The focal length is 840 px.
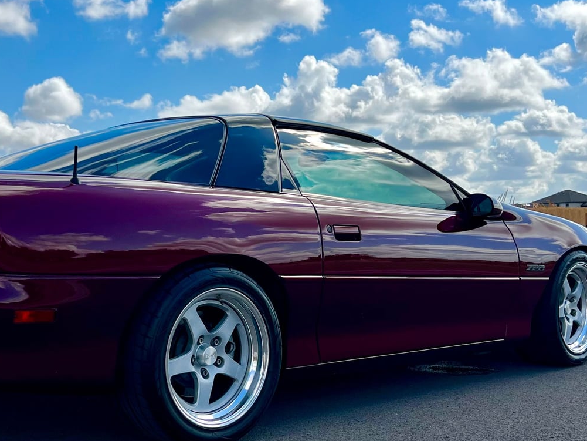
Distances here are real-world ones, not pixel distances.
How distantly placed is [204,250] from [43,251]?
62 cm

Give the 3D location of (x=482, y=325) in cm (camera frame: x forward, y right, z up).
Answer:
(445, 98, -54)

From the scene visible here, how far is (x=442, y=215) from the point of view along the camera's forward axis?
169 inches

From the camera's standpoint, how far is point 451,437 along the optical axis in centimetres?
342

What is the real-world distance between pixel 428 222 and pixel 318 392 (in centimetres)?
102

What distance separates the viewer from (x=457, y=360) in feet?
17.5

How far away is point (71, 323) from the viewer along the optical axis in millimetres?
2800

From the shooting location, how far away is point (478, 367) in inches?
199

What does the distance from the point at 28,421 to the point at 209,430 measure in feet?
3.02

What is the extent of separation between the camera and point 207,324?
10.8ft

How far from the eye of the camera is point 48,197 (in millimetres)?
2837

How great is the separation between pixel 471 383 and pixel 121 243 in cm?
241

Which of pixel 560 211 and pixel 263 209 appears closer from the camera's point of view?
pixel 263 209

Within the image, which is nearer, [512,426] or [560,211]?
[512,426]

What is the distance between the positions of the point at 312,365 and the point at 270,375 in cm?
29

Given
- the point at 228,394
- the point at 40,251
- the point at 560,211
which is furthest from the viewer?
the point at 560,211

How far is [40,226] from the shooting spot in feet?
9.07

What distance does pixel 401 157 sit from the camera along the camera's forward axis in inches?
175

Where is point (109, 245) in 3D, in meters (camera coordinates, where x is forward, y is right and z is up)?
(2.88, -0.64, -0.09)

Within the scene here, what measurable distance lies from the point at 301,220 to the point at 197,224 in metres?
0.55

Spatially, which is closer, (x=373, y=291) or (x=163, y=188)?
(x=163, y=188)

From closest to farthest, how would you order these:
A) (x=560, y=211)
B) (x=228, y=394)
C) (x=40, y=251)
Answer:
(x=40, y=251) → (x=228, y=394) → (x=560, y=211)

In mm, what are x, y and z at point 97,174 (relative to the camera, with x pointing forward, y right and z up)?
(3300, -782, 186)
